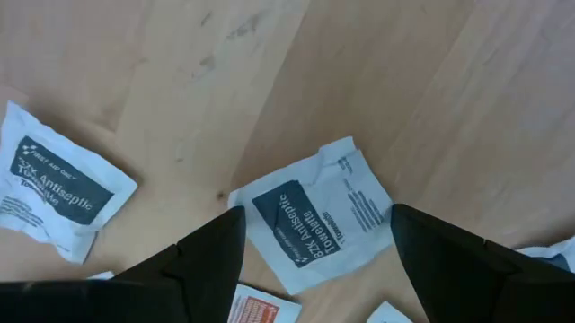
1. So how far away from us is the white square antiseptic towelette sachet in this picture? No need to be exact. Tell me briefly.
Maybe 113 millimetres.
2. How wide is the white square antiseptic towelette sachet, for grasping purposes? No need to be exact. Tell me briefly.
It measures about 56 millimetres.
